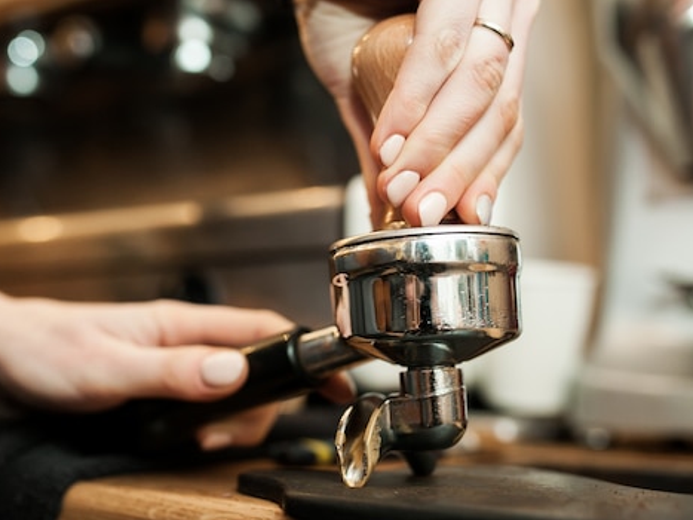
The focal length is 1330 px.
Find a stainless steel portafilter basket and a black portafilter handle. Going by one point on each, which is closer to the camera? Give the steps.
Stainless steel portafilter basket: pixel (420, 332), depth ~ 42.4 cm
Black portafilter handle: pixel (260, 387), depth ~ 52.3 cm
Comparison: 42.4 < 52.3
Closer: stainless steel portafilter basket
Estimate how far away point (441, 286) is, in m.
0.42
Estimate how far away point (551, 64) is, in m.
0.87
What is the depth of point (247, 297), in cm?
92.0
